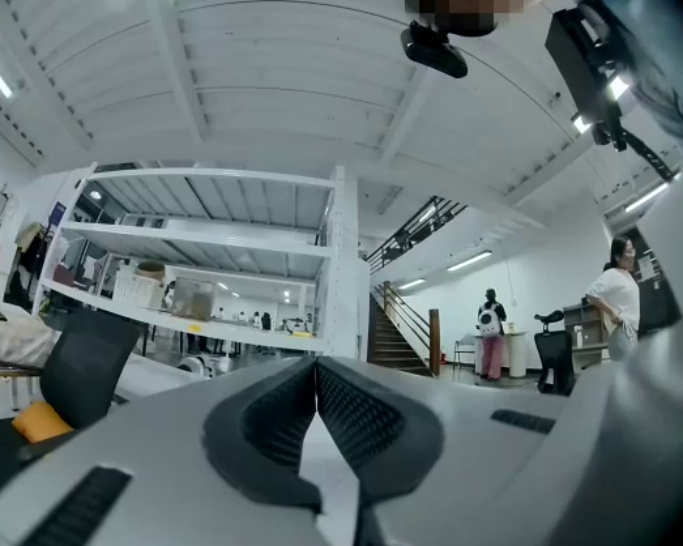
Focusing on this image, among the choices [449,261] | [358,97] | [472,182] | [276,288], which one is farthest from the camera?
[276,288]

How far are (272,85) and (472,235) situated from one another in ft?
12.820

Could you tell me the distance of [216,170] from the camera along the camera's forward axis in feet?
2.931

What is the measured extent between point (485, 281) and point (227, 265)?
15.081 ft

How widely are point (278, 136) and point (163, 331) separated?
459.3cm

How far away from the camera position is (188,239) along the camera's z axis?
29.98 inches

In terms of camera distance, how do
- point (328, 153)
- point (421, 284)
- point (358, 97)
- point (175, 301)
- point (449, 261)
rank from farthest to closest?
point (421, 284) → point (449, 261) → point (328, 153) → point (358, 97) → point (175, 301)

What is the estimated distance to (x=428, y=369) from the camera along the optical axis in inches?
137.60

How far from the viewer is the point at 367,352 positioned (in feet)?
10.593

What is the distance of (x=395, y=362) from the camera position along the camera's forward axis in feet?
11.480

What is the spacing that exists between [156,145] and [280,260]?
212.6 cm

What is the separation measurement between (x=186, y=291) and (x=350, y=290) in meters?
1.049

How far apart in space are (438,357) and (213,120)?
483.9 centimetres

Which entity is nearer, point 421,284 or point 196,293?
point 196,293

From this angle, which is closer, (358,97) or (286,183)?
(286,183)

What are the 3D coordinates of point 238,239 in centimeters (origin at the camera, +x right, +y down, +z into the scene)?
(-47.5, -15.4, 82.4)

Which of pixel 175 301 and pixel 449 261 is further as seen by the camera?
pixel 449 261

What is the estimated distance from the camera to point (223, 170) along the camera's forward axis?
90.1cm

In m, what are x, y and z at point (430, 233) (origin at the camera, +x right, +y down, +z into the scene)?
(2.042, -0.890, 4.346)

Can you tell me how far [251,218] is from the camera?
1402mm

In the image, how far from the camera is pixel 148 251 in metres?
0.976

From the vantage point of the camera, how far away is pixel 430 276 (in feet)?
17.420

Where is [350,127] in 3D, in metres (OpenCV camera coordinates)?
(0.124, -1.395, 1.633)
